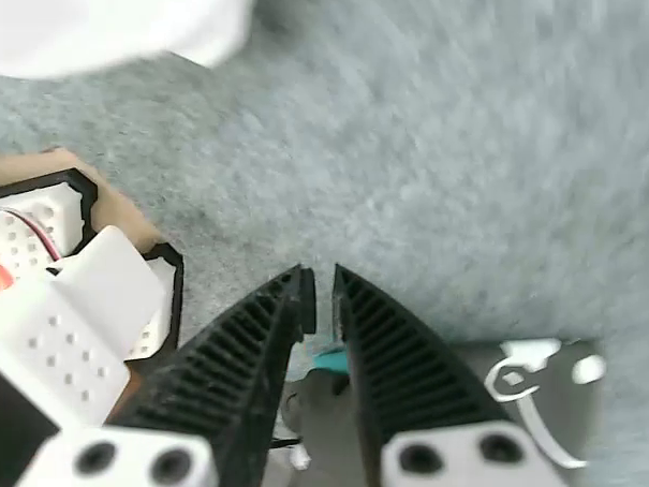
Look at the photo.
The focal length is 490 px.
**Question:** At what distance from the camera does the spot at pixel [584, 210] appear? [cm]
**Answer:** 20.2

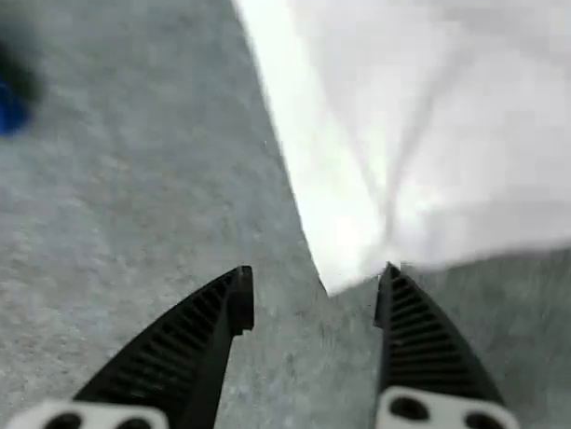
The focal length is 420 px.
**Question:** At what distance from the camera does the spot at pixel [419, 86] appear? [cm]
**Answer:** 16.7

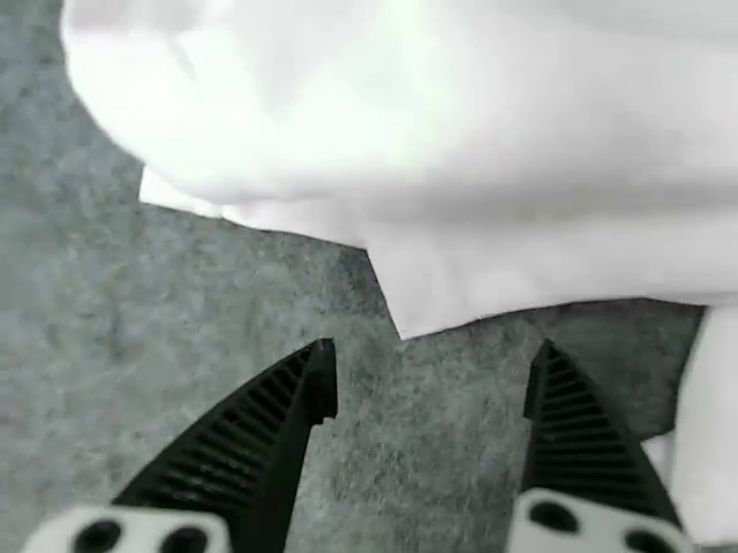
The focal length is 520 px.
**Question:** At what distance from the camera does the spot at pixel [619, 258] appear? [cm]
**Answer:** 14.5

